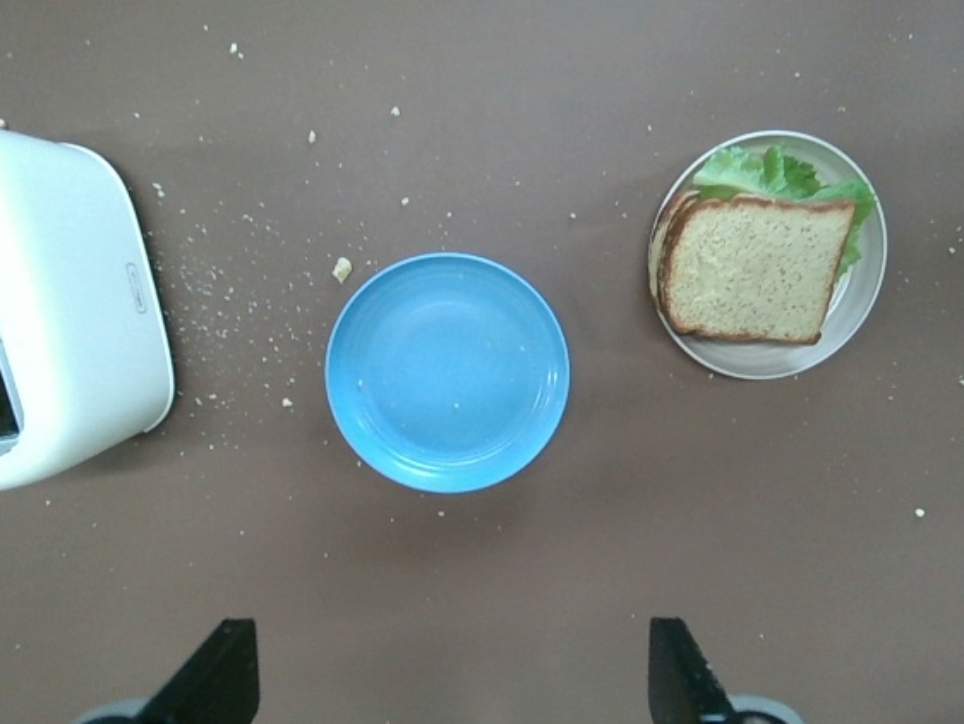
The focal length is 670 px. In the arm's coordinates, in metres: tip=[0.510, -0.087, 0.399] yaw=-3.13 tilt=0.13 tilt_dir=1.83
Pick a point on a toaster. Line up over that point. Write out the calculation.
Toaster: at (55, 340)
Spot straight below the gripper: (469, 352)
Error right in the picture ≈ -0.246 m
Error up in the picture ≈ 0.041 m
Picture right, in the arm's axes = (cos(yaw), sin(yaw)) = (cos(-3.13), sin(-3.13)) = (-1.000, -0.012)
Picture up, in the arm's axes = (-sin(yaw), cos(yaw)) = (0.012, -1.000)
Move = error right × picture right + error up × picture up = -0.246 × (-1.000, -0.012) + 0.041 × (0.012, -1.000) = (0.246, -0.038) m
Goal = tip + move = (0.510, -0.087) + (0.246, -0.038) = (0.756, -0.125) m
Distance to move = √(0.246² + (-0.038)²) = 0.249 m
Lined up before the move (within 0.02 m)? 0.249 ≥ 0.02, so no
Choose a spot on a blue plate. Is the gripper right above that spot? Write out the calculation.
Blue plate: at (448, 352)
Spot straight below the gripper: (469, 352)
Error right in the picture ≈ -0.018 m
Error up in the picture ≈ 0.000 m
Picture right, in the arm's axes = (cos(yaw), sin(yaw)) = (cos(-3.13), sin(-3.13)) = (-1.000, -0.012)
Picture up, in the arm's axes = (-sin(yaw), cos(yaw)) = (0.012, -1.000)
Move = error right × picture right + error up × picture up = -0.018 × (-1.000, -0.012) + 0.000 × (0.012, -1.000) = (0.018, 0.000) m
Goal = tip + move = (0.510, -0.087) + (0.018, 0.000) = (0.528, -0.087) m
Distance to move = √(0.018² + 0.000²) = 0.018 m
Lined up (within 0.02 m)? 0.018 < 0.02, so yes
